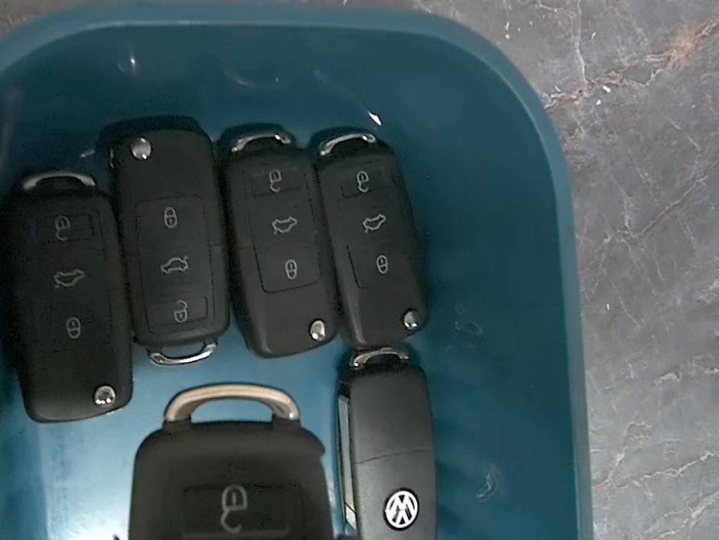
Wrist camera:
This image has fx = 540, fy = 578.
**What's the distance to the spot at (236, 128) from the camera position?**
6.9 in

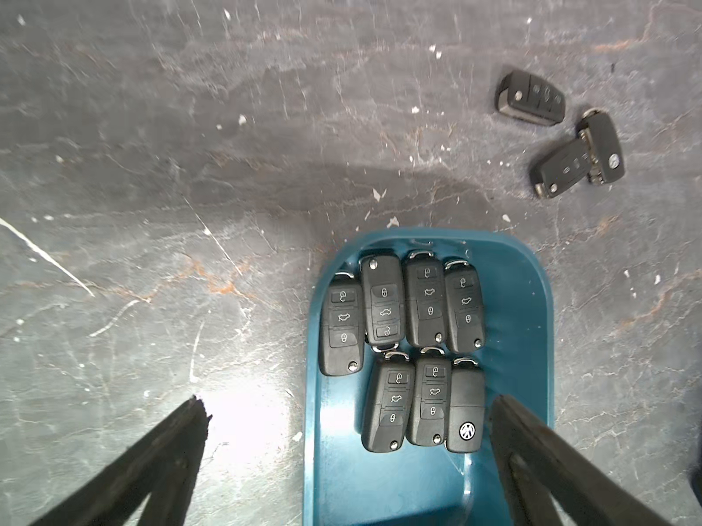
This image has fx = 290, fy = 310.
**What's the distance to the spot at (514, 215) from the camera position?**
10.7 in

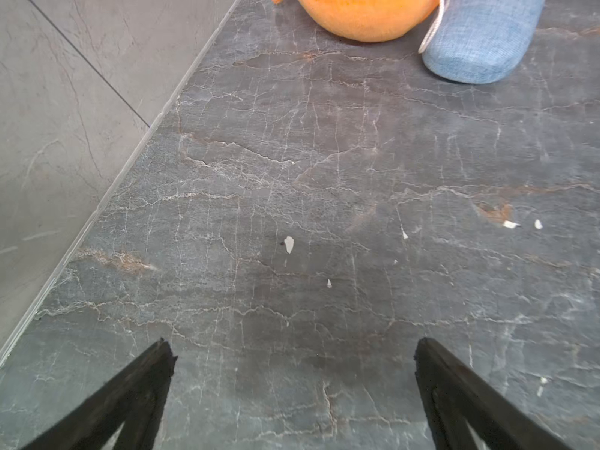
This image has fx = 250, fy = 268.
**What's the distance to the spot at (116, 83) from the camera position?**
9.0 in

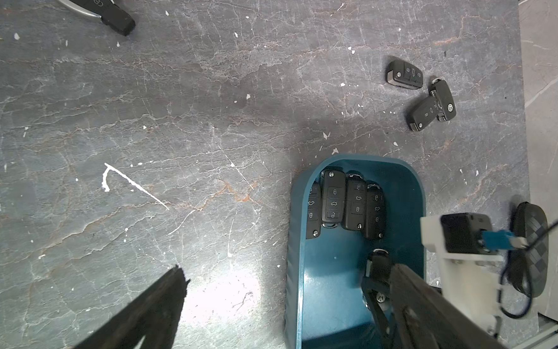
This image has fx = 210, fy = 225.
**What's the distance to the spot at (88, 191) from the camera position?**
8.1 in

